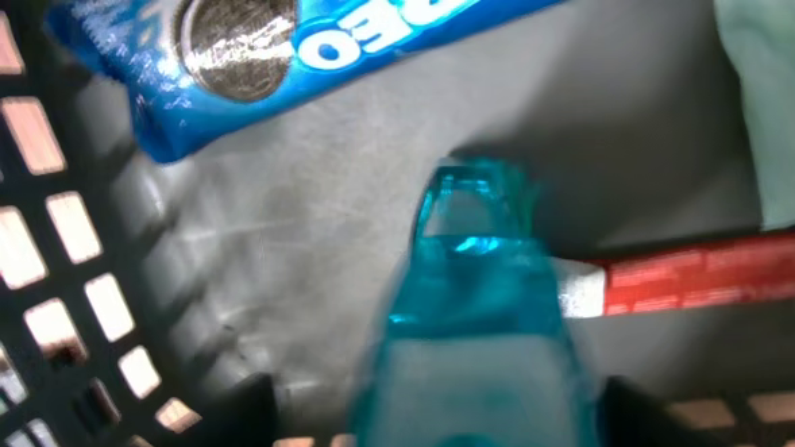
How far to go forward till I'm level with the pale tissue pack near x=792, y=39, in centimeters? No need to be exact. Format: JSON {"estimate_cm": 8}
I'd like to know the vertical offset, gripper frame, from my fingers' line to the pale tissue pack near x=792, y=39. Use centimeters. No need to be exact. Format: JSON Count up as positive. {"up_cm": 7}
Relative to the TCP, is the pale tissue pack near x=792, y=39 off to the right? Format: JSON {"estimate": true}
